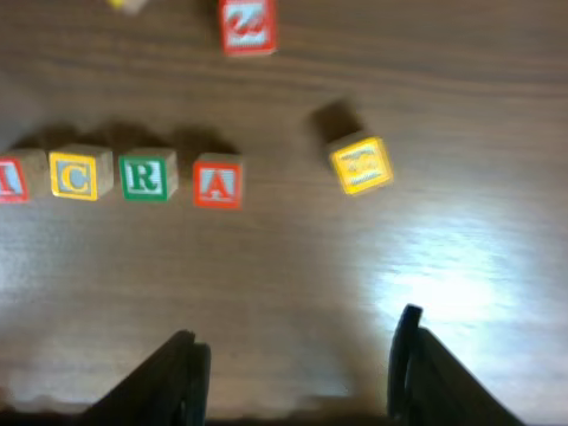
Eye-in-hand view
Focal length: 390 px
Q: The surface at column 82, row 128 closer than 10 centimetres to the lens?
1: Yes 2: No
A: 2
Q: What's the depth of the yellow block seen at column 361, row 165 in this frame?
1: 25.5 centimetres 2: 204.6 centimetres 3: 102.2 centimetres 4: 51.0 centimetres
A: 1
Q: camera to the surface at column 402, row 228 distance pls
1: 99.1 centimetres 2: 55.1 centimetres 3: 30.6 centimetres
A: 3
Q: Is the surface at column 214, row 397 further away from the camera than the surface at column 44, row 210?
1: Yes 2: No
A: 1
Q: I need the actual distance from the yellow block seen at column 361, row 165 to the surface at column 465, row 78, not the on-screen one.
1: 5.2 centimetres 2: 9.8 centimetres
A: 2
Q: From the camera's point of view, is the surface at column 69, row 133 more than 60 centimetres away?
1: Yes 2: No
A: 2
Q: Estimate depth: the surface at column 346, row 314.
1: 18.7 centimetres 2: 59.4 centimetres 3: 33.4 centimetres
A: 3
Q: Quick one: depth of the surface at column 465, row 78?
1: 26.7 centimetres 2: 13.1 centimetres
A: 1
